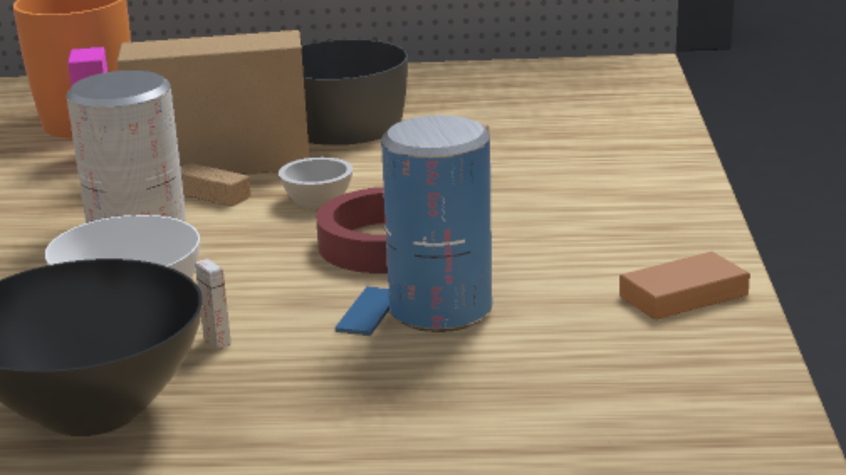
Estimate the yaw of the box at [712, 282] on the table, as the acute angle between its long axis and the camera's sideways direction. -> 26 deg
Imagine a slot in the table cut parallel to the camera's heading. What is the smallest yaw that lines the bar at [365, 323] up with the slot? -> 18 deg
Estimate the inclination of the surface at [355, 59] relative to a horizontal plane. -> 85 deg
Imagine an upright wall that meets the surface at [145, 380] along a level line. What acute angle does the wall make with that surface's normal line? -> 62 deg
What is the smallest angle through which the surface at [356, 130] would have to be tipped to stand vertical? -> 11 deg
